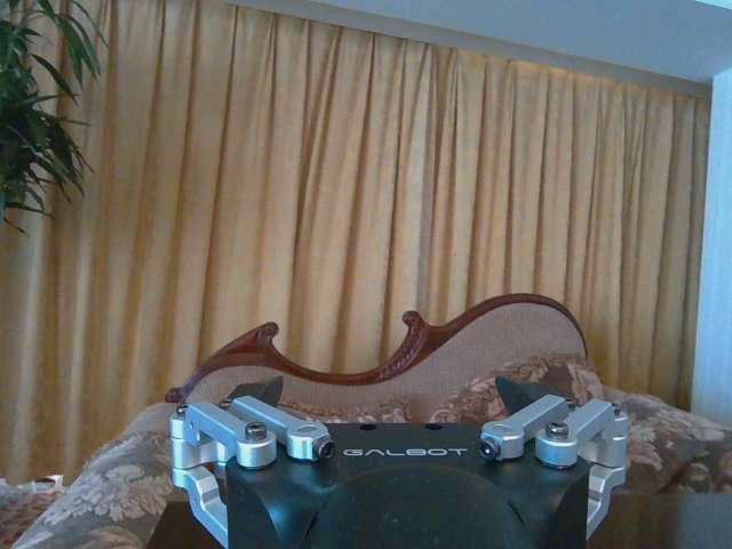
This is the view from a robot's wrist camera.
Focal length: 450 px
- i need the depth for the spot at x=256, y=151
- That's 219 centimetres.
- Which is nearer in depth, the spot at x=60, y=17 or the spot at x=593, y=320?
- It looks like the spot at x=60, y=17 is nearer.
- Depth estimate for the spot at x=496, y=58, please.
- The depth is 247 centimetres.
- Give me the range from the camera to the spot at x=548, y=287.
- Depth: 251 centimetres.
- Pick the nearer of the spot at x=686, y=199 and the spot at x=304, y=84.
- The spot at x=304, y=84, I think.
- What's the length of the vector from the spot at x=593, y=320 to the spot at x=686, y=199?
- Roughly 96 centimetres in a straight line.
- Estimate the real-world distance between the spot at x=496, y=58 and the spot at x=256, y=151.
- Estimated: 141 centimetres.
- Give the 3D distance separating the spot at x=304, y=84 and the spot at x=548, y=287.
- About 169 centimetres.
